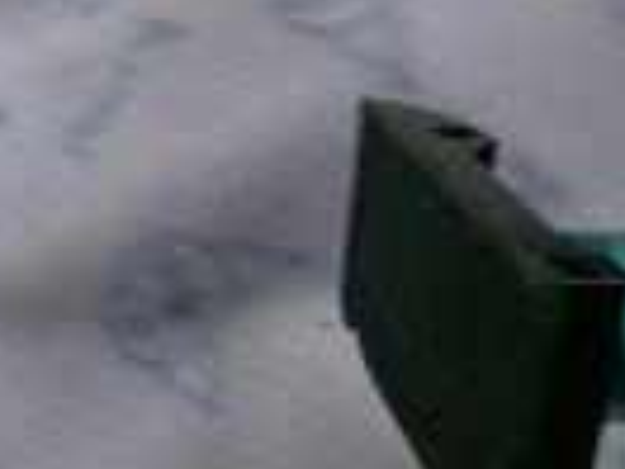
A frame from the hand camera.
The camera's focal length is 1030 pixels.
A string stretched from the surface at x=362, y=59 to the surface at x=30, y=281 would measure 0.075 metres.
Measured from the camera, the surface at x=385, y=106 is 0.115 metres away.
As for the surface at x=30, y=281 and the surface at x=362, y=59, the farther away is the surface at x=362, y=59.
